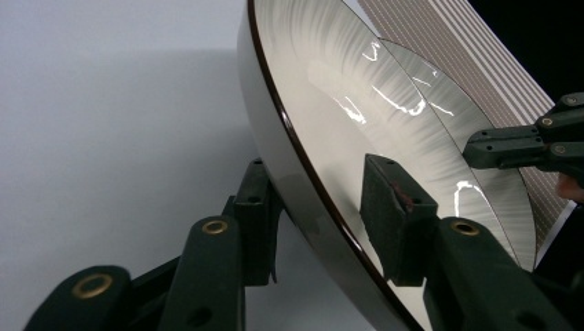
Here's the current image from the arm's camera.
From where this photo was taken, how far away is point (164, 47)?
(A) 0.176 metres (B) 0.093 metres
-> A
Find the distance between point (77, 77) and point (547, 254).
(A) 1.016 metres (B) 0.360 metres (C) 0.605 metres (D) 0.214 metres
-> B
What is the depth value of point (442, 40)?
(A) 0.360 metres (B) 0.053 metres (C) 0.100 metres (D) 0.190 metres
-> A
